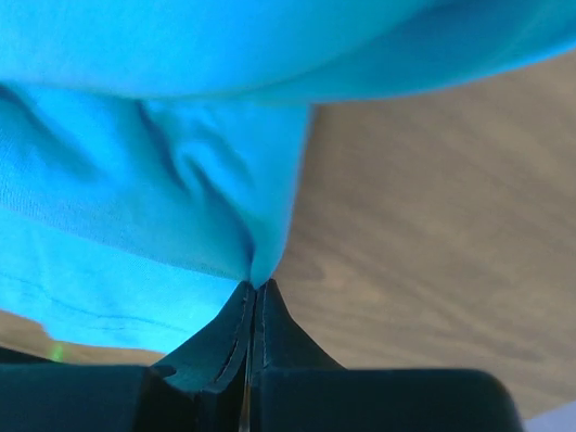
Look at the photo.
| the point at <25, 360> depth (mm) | 204 |
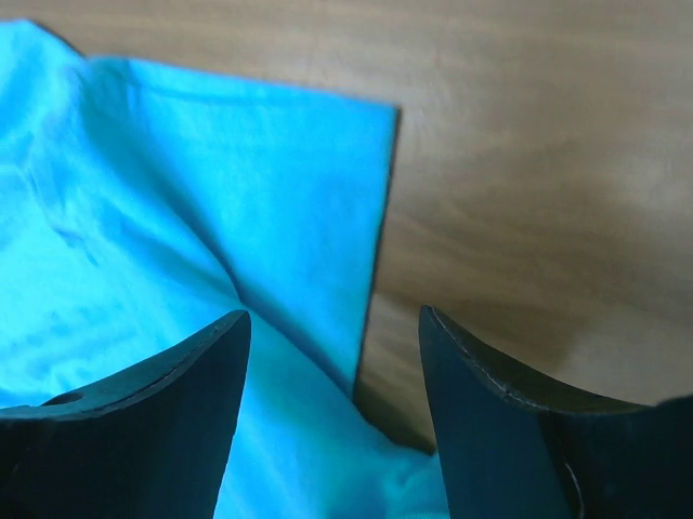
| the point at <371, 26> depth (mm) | 143 |
